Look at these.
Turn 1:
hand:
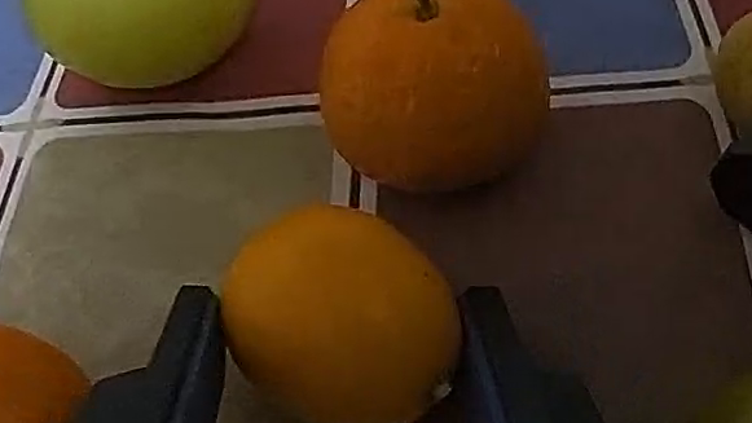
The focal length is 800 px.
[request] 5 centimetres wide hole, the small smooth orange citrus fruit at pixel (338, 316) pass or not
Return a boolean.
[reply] True
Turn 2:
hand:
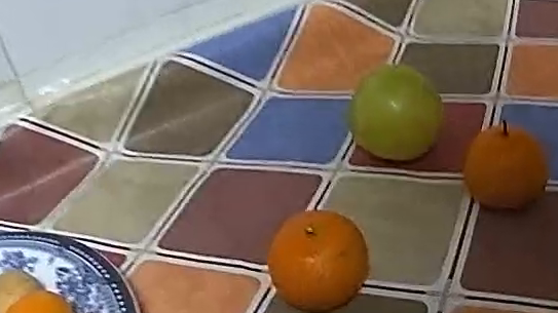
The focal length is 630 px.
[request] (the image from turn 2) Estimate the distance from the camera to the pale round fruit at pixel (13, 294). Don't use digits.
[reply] Twenty-eight centimetres.
